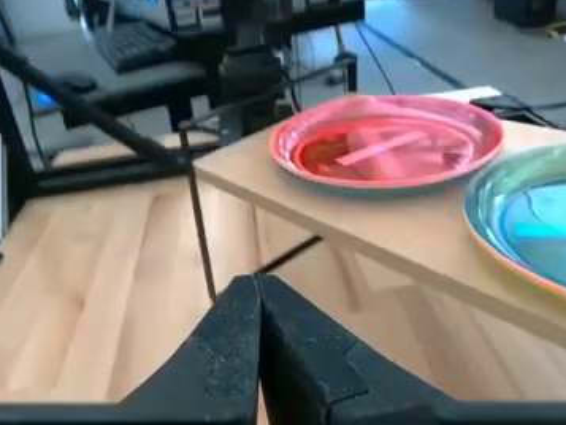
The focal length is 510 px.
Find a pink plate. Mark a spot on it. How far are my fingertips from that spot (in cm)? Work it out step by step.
Where the fingertips would meet: pixel (261, 292), depth ≈ 10.9 cm
Pink plate: pixel (368, 141), depth ≈ 39.1 cm
Forward = object depth − fingertip depth = 39.1 − 10.9 = 28.2 cm
Right of the fingertips ≈ 10.9 cm
Down from the fingertips ≈ -6.7 cm
Distance = √(forward² + right² + down²) = √(28.2² + 10.9² + (-6.7)²) = 31.0 cm
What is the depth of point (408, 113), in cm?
41.6
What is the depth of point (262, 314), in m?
0.09
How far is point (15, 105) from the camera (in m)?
0.74
